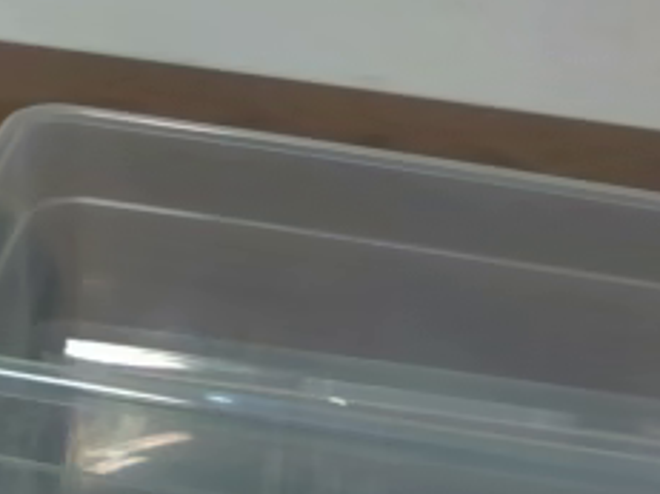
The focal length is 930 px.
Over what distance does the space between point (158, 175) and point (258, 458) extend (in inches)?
4.74

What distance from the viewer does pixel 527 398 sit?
37.5cm

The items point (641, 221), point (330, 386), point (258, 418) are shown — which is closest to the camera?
point (258, 418)

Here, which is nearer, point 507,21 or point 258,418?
point 258,418

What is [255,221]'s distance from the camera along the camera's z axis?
1.063ft

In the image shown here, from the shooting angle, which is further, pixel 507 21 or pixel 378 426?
pixel 507 21

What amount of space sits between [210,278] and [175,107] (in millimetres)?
236

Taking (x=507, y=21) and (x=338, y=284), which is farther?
(x=507, y=21)

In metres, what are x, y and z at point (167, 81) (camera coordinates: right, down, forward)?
(-0.104, -0.105, 0.575)

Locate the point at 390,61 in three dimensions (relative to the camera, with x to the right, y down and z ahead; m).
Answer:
(0.037, -0.122, 0.611)

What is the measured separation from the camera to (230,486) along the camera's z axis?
9.01 inches

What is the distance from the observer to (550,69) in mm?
619

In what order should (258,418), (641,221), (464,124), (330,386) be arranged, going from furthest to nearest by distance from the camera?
(464,124) > (330,386) > (641,221) > (258,418)

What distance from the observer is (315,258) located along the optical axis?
0.335m

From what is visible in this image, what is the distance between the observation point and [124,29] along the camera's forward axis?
0.589 meters

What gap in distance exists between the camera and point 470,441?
21.8 cm

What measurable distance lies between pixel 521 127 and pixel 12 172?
15.82 inches

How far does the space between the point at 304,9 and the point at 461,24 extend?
0.330ft

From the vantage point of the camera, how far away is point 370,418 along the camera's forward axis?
0.715 feet

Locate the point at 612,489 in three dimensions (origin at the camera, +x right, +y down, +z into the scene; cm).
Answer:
(6.4, 5.6, 22.7)

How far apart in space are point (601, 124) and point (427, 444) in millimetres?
465

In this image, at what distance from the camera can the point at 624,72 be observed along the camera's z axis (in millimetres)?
624

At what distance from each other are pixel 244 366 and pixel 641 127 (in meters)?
0.393
